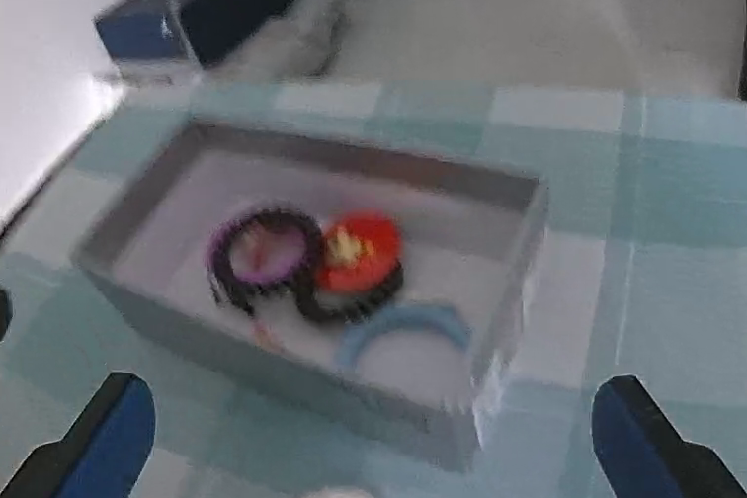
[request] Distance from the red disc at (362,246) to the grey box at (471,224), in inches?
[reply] 2 in
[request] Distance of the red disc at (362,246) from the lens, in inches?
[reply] 11 in
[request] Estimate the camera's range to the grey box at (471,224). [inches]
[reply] 10 in
